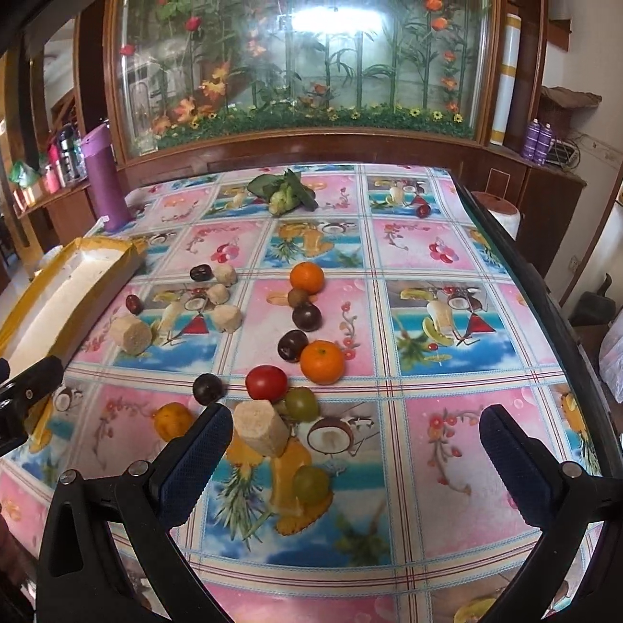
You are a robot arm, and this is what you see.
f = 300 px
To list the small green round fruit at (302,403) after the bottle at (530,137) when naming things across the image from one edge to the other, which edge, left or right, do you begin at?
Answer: right
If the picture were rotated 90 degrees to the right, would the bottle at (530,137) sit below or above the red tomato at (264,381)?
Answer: below
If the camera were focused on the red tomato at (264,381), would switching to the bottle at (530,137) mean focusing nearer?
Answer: no
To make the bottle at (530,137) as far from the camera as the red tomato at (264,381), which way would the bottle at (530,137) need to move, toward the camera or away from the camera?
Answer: toward the camera
